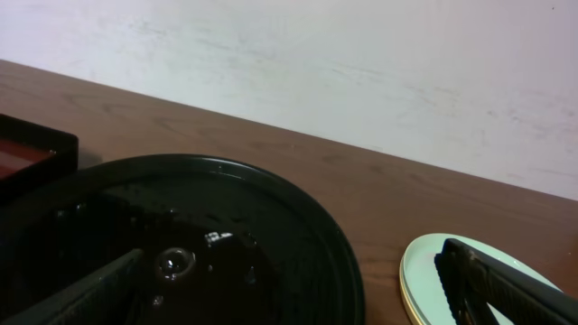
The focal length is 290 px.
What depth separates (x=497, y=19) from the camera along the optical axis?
48.6 centimetres

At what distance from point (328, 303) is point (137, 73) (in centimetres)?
60.3

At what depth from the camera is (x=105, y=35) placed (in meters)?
0.60

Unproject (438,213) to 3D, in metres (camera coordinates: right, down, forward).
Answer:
(0.242, 0.083, 0.464)

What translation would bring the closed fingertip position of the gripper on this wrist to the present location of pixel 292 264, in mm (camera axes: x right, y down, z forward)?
(6, 75, 218)

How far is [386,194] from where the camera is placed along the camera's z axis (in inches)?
19.09

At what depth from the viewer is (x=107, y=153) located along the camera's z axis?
0.43 metres

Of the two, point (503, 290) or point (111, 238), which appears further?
point (111, 238)

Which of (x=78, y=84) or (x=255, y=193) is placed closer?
(x=255, y=193)

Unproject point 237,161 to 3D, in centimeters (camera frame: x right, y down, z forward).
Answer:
(-8.1, 0.0, 48.0)

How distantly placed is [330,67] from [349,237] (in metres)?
0.34

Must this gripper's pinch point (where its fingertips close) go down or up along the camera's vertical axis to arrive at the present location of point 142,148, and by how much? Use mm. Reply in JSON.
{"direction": "up", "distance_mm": 55}

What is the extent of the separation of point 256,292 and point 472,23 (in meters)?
0.55

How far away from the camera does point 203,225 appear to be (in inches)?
13.31

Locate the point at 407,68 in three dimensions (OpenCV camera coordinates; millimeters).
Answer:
(226, -174, 543)

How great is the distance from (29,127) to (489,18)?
2.353ft

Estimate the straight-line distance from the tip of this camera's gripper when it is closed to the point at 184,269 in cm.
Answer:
22.2

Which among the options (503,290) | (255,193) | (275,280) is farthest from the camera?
(255,193)

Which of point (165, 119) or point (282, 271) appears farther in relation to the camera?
point (165, 119)

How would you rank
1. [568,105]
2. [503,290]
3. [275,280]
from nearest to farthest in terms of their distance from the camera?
[503,290] → [275,280] → [568,105]

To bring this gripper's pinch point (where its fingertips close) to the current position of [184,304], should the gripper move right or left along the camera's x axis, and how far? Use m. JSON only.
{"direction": "left", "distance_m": 0.087}

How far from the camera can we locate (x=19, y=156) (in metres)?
0.38

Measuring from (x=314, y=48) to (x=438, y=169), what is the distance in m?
0.36

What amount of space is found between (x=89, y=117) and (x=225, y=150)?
24.7cm

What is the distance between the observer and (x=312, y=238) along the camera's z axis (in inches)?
13.85

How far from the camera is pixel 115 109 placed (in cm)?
55.6

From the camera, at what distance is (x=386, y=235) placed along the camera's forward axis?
391 mm
